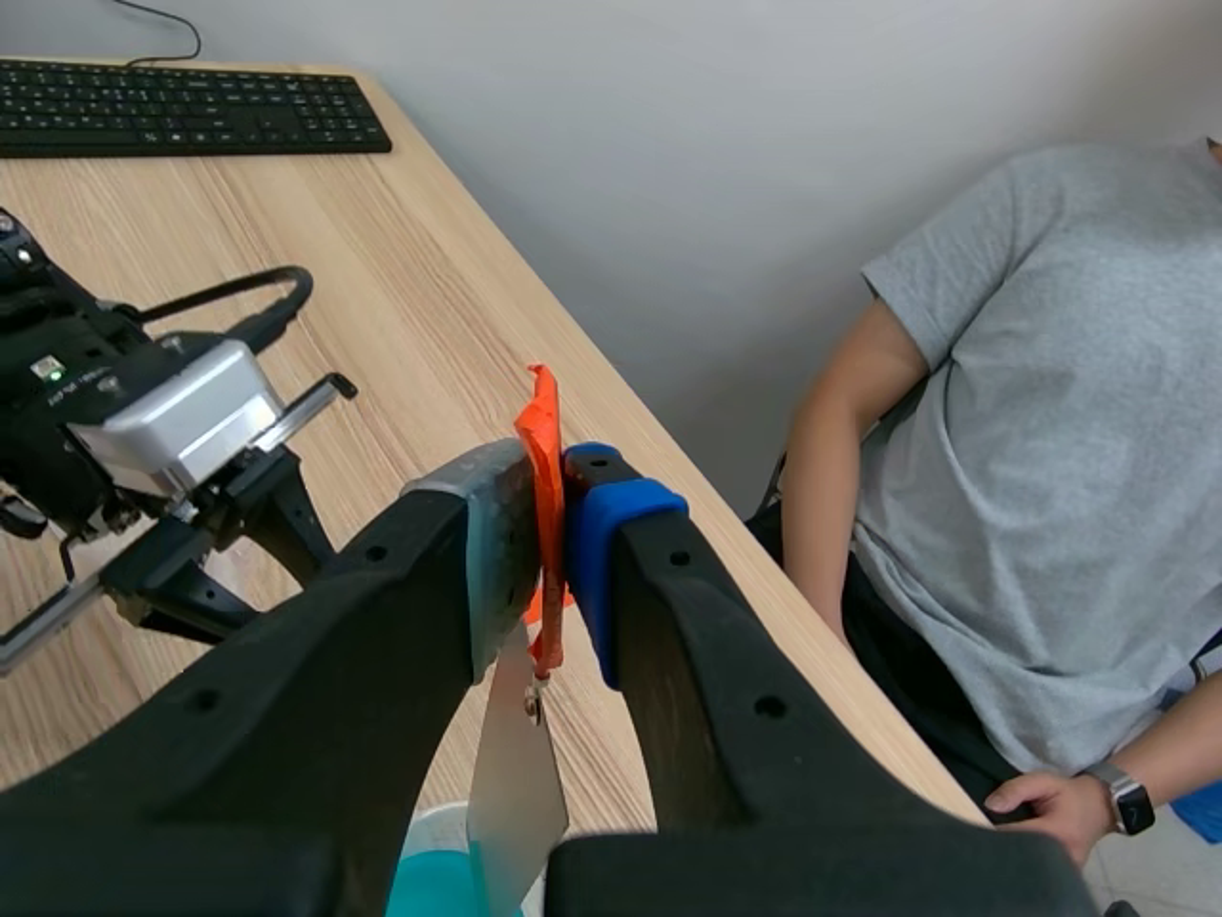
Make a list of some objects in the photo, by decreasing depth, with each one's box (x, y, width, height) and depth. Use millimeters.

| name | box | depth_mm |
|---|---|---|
| smartwatch | [1085, 762, 70, 75] | 690 |
| black keyboard | [0, 59, 391, 100] | 589 |

